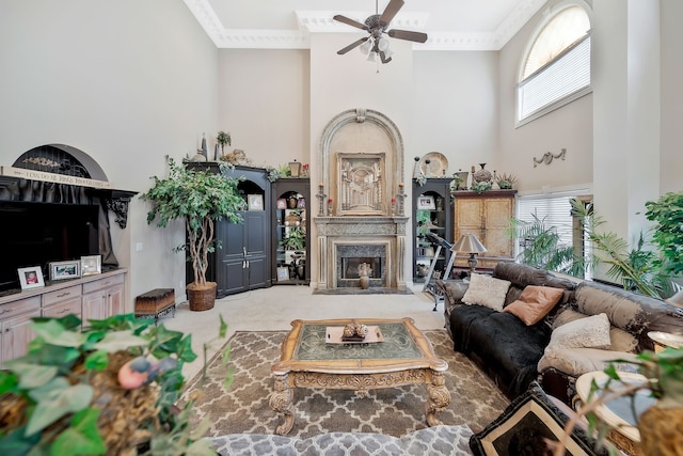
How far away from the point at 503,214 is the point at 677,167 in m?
2.45

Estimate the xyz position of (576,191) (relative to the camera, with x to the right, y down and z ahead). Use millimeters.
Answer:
(3564, -550, 4121)

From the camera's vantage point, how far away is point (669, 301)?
1328mm

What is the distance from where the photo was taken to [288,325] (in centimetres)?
379

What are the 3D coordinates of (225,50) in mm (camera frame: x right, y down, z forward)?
(-2621, -4011, 6160)

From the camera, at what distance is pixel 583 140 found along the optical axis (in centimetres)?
398

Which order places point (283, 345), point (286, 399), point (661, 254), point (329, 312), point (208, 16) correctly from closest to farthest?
point (286, 399) < point (283, 345) < point (661, 254) < point (329, 312) < point (208, 16)

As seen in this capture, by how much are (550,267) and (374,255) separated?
2.97 meters

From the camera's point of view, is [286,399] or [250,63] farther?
[250,63]

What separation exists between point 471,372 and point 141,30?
5.86 metres

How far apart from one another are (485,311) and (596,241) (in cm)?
129

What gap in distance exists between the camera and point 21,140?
2.35 meters

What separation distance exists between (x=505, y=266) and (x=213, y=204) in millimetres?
4166

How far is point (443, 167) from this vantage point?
6.34 meters

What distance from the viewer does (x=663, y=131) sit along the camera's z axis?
298 centimetres

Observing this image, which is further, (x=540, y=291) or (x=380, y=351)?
(x=540, y=291)

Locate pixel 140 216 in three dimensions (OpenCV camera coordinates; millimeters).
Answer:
(-2775, -162, 3754)

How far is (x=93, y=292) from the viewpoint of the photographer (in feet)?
9.46

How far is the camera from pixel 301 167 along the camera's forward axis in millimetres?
6031

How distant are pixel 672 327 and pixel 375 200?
448 centimetres

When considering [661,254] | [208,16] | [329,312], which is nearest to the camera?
[661,254]

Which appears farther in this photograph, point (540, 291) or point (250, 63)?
point (250, 63)

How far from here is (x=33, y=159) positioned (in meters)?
2.53
